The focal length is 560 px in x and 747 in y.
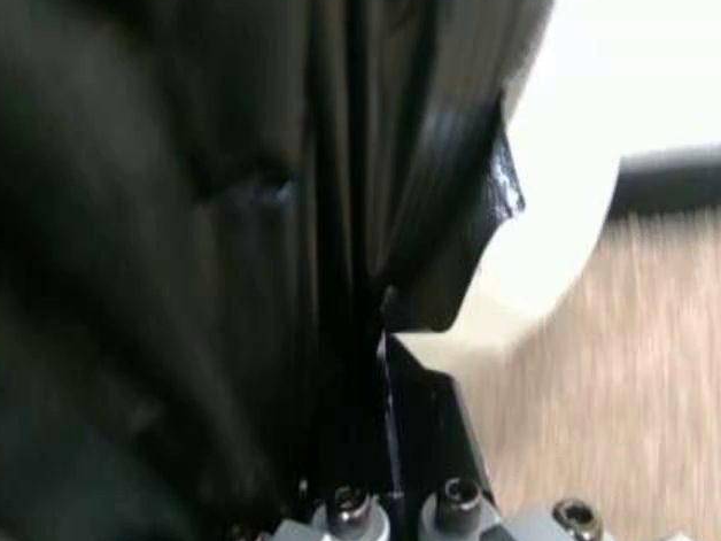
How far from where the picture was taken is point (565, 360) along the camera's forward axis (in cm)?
41.6

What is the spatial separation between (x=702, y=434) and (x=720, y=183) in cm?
14.7

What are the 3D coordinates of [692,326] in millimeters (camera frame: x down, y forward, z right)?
(29, 382, 224)

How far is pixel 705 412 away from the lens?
0.350m

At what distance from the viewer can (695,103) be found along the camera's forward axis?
38.8 centimetres

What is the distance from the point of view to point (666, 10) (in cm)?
36.6

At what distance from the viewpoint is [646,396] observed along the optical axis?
372 millimetres

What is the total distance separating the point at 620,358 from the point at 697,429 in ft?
0.198

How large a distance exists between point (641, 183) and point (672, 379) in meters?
0.121

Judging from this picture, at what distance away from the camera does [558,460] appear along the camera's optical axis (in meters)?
0.374

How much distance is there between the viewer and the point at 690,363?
0.370m

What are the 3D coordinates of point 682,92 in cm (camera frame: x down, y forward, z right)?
(-9.0, 38.8, 21.7)

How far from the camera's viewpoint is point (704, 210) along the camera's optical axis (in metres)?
0.422

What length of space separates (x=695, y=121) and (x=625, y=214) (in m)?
0.074

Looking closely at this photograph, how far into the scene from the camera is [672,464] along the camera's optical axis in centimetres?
34.3

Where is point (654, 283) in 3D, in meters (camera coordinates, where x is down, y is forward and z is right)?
(0.007, 0.410, 0.213)
